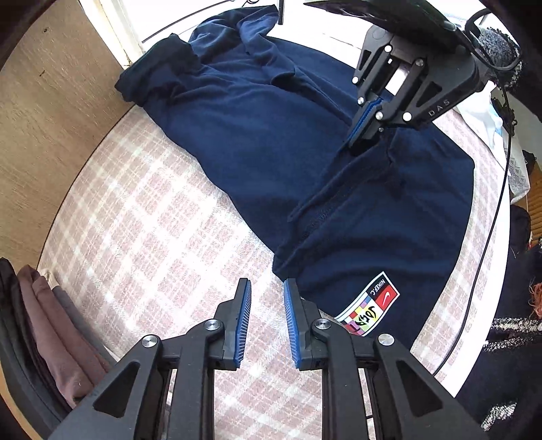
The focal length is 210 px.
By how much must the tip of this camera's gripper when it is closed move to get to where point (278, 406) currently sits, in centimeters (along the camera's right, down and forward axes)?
(1.2, 19.4, 6.4)

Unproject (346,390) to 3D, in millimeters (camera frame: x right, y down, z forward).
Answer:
(23, 49, 45)

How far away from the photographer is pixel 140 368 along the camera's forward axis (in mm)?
50

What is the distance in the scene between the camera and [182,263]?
0.234 m

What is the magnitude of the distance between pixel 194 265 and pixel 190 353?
0.182 m

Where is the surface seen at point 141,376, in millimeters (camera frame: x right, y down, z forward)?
(-43, 50, 47)

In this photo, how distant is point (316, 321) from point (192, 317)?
190mm

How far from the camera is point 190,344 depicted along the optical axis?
66 millimetres

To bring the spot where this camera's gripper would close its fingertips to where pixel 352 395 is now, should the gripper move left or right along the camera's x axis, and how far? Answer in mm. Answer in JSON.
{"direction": "right", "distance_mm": 25}

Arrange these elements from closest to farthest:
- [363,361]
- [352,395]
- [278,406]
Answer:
[352,395] → [363,361] → [278,406]

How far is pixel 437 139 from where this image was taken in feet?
0.781

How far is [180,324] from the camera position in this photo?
219mm

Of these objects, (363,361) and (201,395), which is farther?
(363,361)

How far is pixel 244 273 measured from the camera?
0.748ft

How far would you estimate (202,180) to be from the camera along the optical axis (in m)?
0.256

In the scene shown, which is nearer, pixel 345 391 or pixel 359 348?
pixel 345 391

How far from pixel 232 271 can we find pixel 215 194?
0.097 meters

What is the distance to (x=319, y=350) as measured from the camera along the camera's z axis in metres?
0.068

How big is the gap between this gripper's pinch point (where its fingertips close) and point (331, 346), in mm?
69

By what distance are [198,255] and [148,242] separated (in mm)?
78

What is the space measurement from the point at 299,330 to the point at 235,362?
0.030 metres

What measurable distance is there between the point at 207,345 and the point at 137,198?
26.8 centimetres

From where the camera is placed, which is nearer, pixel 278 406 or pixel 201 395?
pixel 201 395

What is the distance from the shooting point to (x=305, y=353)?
2.65 inches

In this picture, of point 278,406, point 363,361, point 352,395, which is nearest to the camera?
point 352,395

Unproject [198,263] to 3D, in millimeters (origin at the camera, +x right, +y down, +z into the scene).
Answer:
(-83, 41, 233)

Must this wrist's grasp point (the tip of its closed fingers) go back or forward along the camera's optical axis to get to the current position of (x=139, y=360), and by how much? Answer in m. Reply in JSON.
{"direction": "back", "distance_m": 0.077}
